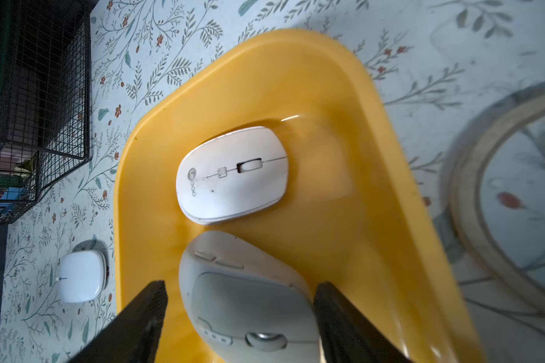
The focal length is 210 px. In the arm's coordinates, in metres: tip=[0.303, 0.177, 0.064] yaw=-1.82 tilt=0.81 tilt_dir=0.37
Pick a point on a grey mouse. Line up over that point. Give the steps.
Grey mouse: pixel (243, 307)
Spot straight below the gripper: (251, 287)
Offset right in the picture ~ -0.003 m
Offset up in the picture ~ -0.008 m
Picture right, in the arm's axes = (cos(yaw), sin(yaw)) = (cos(-1.82), sin(-1.82)) = (-0.247, -0.969)
Picture up, in the arm's axes = (-sin(yaw), cos(yaw)) = (0.969, -0.247)
Move = offset right * picture right + offset up * picture up = -0.003 * (-0.247, -0.969) + (-0.008) * (0.969, -0.247) = (-0.007, 0.005) m
Target = tip + move = (0.303, 0.177) + (-0.007, 0.005) = (0.296, 0.182) m
Distance to move = sqrt((-0.007)**2 + 0.005**2) = 0.009 m
Lined up before moving (within 0.02 m)? 0.009 < 0.02, so yes
